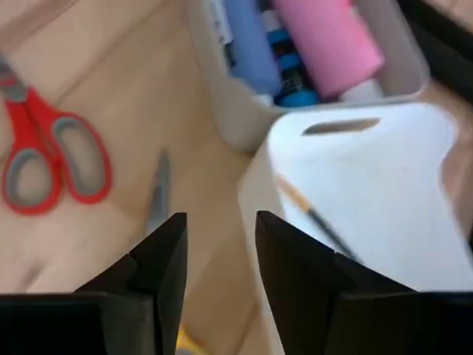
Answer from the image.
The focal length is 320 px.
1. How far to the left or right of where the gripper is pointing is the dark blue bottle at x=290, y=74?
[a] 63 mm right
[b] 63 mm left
[a] 63 mm right
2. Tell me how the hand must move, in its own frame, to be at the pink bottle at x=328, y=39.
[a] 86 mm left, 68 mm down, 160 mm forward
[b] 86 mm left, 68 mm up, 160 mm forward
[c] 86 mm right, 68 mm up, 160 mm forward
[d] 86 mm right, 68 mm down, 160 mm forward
[c] 86 mm right, 68 mm up, 160 mm forward
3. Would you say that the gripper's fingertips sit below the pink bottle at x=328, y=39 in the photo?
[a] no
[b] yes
[b] yes
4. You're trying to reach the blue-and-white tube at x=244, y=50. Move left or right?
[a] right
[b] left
[a] right
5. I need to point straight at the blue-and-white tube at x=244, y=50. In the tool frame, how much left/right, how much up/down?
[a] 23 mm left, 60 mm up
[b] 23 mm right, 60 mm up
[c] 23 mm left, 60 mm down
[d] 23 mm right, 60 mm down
[b] 23 mm right, 60 mm up
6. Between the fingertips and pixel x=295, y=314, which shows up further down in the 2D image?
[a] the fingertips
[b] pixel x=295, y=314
[b] pixel x=295, y=314
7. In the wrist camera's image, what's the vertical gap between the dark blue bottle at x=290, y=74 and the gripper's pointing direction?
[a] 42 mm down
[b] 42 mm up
[b] 42 mm up
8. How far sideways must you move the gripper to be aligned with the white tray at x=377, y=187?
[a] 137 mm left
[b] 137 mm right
[b] 137 mm right
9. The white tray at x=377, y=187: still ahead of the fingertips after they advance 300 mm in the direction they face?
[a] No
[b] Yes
[a] No
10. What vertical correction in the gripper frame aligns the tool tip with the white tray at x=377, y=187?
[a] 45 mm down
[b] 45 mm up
[a] 45 mm down
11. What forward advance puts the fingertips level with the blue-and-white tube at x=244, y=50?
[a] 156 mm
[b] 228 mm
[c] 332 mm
[a] 156 mm
